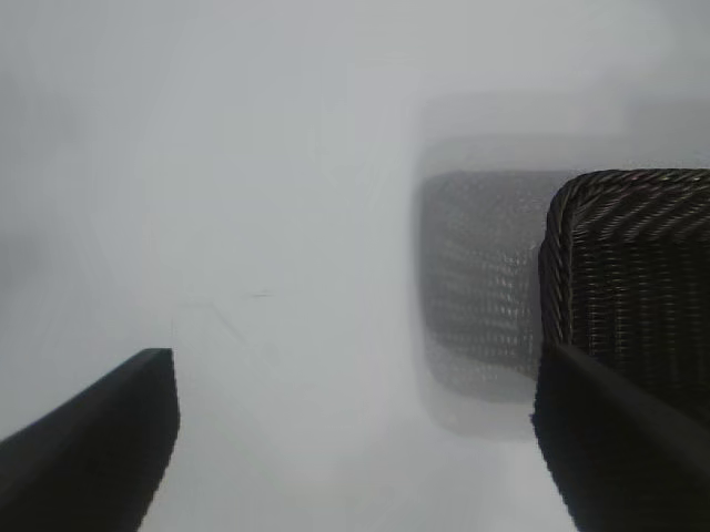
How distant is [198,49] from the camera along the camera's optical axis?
0.478 metres

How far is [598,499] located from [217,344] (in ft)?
1.232

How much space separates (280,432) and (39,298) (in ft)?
0.692

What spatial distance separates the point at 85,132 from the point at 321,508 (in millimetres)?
347

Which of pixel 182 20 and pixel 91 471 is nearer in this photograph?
pixel 91 471

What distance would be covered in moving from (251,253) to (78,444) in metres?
0.381

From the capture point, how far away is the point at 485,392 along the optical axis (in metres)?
0.449

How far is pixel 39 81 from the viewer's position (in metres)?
0.467

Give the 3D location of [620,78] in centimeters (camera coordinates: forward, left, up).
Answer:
(49.6, -22.2, 15.0)

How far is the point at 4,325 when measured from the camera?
0.437 metres

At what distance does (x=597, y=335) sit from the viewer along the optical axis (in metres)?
0.448

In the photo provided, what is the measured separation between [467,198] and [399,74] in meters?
0.120

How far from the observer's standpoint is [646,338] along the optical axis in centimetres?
44.9

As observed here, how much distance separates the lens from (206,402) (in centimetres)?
43.6

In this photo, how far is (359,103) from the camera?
0.480 meters

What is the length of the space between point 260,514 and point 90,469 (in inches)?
15.06

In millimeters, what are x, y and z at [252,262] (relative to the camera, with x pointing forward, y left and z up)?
(455, 87, -8)

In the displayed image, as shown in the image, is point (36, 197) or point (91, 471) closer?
point (91, 471)

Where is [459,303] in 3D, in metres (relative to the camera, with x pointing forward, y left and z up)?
(0.459, -0.079, -0.041)

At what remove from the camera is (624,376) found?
44.5 cm

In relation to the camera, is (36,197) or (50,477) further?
(36,197)
